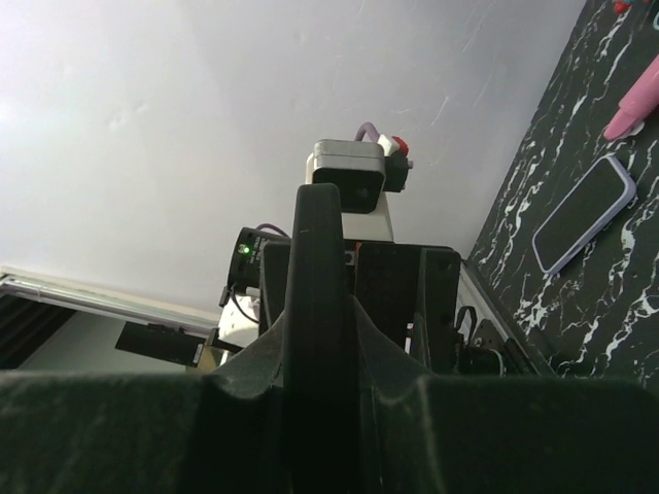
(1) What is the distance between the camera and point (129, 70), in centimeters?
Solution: About 70.3 centimeters
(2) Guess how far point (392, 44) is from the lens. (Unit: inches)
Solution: About 26.8 inches
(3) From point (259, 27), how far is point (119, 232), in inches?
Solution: About 19.3 inches
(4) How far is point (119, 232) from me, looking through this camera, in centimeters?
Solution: About 83.2 centimeters
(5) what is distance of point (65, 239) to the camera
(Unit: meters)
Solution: About 0.840 meters
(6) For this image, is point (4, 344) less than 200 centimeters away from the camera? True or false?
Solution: False
